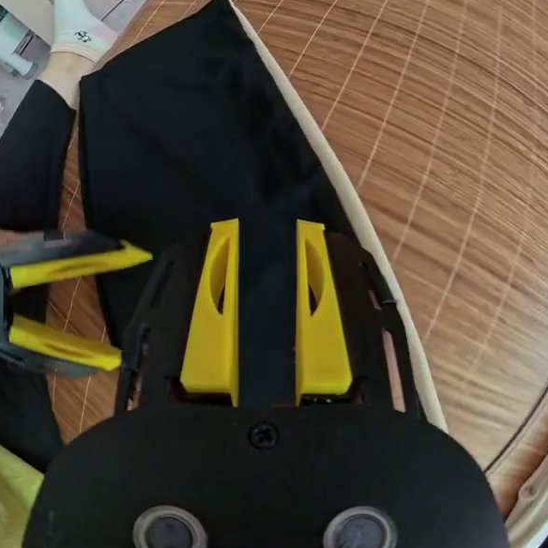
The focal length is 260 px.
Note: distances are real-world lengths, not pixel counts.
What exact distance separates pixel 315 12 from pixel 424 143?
21.0 centimetres

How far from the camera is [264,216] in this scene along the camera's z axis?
231 mm

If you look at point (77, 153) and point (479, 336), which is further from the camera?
point (77, 153)

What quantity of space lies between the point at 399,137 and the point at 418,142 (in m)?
0.021

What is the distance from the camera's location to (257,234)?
9.13 inches

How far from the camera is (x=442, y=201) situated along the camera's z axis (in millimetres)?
208

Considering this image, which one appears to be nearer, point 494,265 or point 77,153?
point 494,265

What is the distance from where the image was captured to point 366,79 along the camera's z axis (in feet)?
0.692

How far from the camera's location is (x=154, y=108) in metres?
0.241

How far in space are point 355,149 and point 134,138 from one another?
0.241 meters

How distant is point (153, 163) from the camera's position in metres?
0.244

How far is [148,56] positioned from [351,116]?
274mm

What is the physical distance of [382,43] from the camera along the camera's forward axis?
20.4 centimetres

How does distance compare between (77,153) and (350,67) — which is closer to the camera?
(350,67)

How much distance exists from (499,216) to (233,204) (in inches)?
10.47

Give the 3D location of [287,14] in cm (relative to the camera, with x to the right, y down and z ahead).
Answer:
(1.7, -30.9, 21.7)

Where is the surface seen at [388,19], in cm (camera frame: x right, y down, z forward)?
(14.0, -29.7, 19.9)

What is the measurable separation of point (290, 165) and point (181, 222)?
118 millimetres

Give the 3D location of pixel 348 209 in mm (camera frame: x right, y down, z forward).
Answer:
(66, -56, 221)

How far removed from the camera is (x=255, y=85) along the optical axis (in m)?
0.227

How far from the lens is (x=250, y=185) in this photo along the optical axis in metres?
0.230
